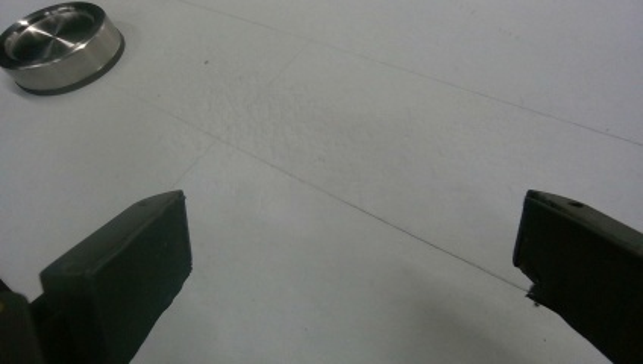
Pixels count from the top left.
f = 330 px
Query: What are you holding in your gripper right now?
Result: I'm not holding anything; the gap between my gripper's fingers is empty.
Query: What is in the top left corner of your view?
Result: It is a round, shiny metal object that looks like a shallow dish or a lid.
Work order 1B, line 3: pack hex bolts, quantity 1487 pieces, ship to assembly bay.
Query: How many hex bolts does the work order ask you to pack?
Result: The work order asks for 1487 pieces.
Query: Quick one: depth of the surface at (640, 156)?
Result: 15.3 cm
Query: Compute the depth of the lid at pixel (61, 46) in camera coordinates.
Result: 20.8 cm
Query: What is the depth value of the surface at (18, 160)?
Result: 18.4 cm
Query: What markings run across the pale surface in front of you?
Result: Thin, dark straight lines.
